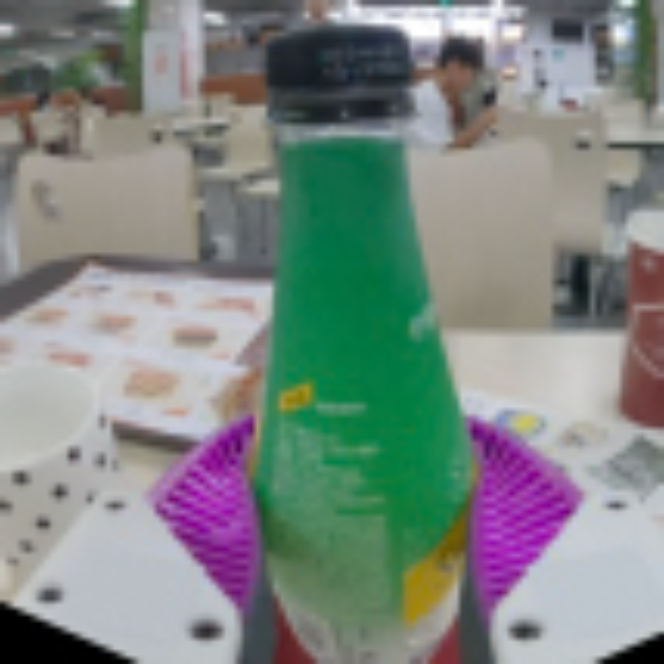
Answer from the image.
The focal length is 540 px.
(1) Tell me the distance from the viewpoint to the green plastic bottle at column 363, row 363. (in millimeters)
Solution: Roughly 99 mm.
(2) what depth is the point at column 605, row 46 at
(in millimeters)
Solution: Roughly 5937 mm.
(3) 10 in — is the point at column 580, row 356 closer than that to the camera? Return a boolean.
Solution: False
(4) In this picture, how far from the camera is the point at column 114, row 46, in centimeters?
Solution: Roughly 664.4 cm.
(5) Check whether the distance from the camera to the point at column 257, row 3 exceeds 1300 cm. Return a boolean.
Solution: False
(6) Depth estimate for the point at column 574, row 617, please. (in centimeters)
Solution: Roughly 19.0 cm.
